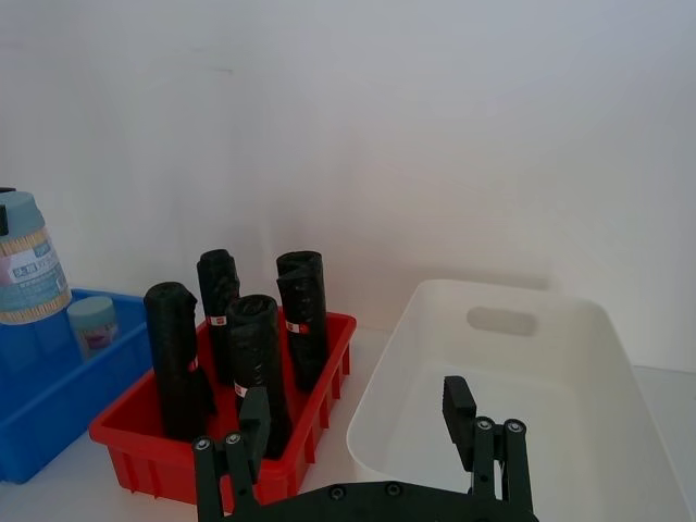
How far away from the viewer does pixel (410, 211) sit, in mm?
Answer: 541 millimetres
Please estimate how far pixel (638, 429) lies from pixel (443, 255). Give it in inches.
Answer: 11 inches
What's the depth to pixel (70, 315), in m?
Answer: 0.50 metres
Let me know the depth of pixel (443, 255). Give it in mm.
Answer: 550 millimetres
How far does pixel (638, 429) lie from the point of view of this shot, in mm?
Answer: 301 millimetres
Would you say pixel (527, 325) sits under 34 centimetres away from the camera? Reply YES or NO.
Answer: NO
